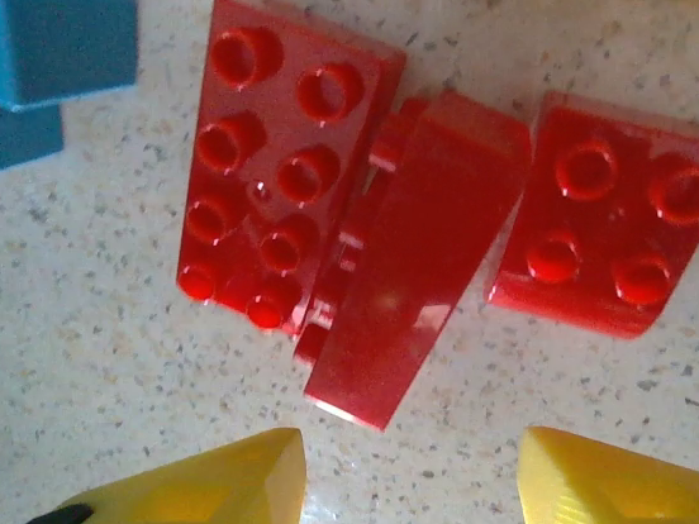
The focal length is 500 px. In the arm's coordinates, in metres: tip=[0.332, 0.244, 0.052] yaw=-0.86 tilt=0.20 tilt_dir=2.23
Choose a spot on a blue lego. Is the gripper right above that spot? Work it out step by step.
Blue lego: at (60, 48)
Going straight down, the gripper lands at: (441, 335)
Offset right in the picture ≈ -0.068 m
Offset up in the picture ≈ 0.070 m
Picture right, in the arm's axes = (cos(yaw), sin(yaw)) = (cos(-0.86), sin(-0.86)) = (0.652, -0.758)
Picture up, in the arm's axes = (-sin(yaw), cos(yaw)) = (0.758, 0.652)
Move = offset right × picture right + offset up × picture up = -0.068 × (0.652, -0.758) + 0.070 × (0.758, 0.652) = (0.009, 0.097) m
Target = tip + move = (0.332, 0.244) + (0.009, 0.097) = (0.341, 0.341) m
Distance to move = √(0.009² + 0.097²) = 0.097 m
Lined up (within 0.02 m)? 0.097 ≥ 0.02, so no
